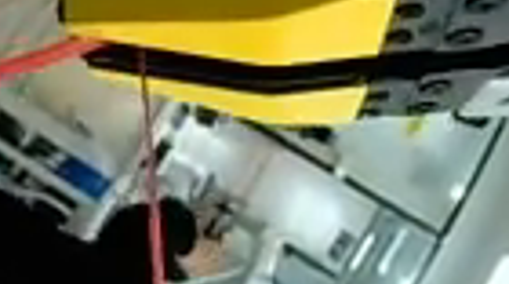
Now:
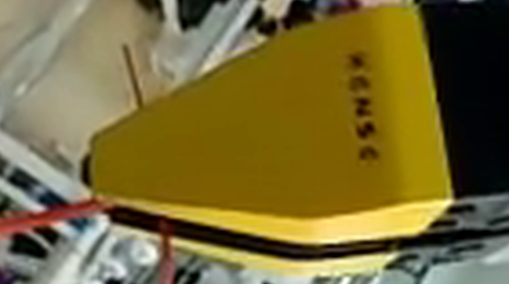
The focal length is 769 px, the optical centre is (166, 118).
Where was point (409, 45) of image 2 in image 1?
out of view
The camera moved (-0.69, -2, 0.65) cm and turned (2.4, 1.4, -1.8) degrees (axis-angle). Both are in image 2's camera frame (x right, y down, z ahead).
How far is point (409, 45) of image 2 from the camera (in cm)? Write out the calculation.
Match in image 1: out of view, so can't triangulate
Estimated depth ≈ 9.1 cm
